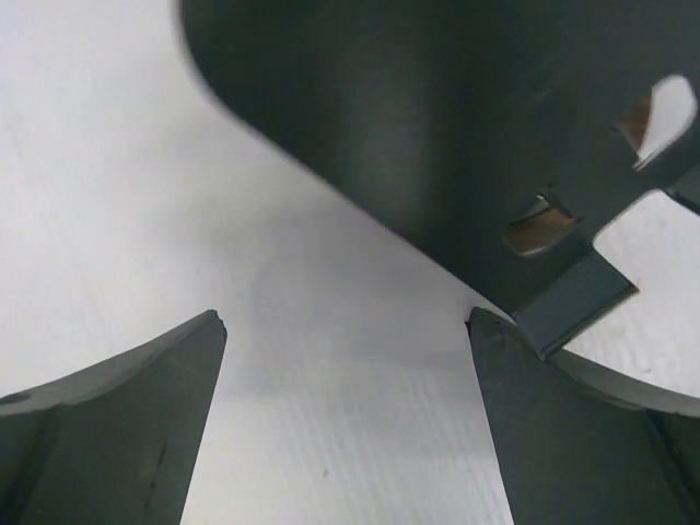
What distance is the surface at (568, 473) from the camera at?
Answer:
The depth of the surface at (568, 473) is 8.3 centimeters.
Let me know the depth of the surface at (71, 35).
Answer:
The surface at (71, 35) has a depth from the camera of 17.3 centimeters.
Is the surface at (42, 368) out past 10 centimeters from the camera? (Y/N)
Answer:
Y
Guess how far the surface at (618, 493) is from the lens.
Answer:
Along the camera's viewing axis, the surface at (618, 493) is 6.8 centimeters out.
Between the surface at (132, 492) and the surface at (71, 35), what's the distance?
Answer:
Measured in 3D, the distance from the surface at (132, 492) to the surface at (71, 35) is 17.9 centimeters.
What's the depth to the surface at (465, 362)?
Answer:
The depth at the surface at (465, 362) is 15.8 centimeters.
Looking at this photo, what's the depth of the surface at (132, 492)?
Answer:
From the lens, the surface at (132, 492) is about 8.7 centimeters away.
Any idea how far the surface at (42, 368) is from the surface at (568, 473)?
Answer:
Straight-line distance, the surface at (42, 368) to the surface at (568, 473): 23.7 centimeters.
